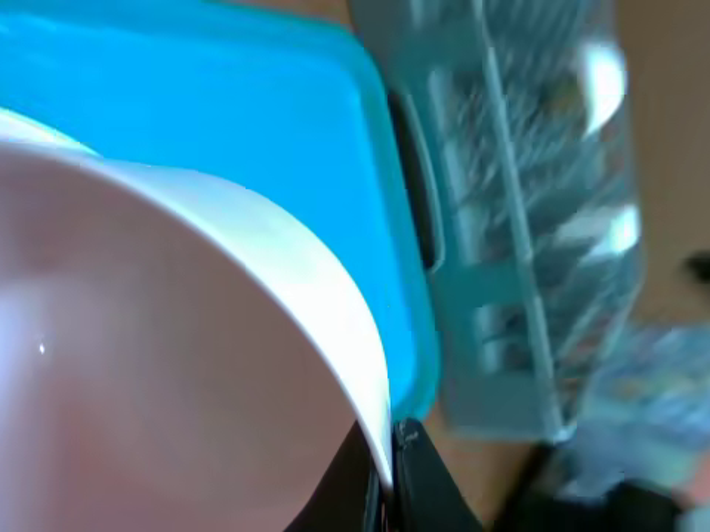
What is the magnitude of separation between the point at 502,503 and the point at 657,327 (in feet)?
1.888

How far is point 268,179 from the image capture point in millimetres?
306

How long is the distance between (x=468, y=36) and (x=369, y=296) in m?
0.205

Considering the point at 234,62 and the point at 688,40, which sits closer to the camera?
the point at 234,62

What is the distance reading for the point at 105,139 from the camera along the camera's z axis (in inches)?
9.14

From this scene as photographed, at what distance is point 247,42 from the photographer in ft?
0.979

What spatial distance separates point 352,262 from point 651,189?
0.733m

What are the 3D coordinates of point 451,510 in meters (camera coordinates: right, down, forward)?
(0.012, 0.030, 0.058)

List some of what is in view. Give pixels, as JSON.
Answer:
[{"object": "bowl", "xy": [136, 340]}]

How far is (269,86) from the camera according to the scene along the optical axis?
1.021 feet

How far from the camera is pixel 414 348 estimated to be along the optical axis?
1.363 feet

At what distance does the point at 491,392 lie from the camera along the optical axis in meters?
0.407

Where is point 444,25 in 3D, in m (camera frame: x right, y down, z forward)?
(0.066, -0.176, 0.347)

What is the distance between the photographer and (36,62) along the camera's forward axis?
0.697 feet

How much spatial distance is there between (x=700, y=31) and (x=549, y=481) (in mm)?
739

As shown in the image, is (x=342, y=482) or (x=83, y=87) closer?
(x=342, y=482)

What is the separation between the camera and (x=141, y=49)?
0.248 m

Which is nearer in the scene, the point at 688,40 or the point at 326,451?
the point at 326,451
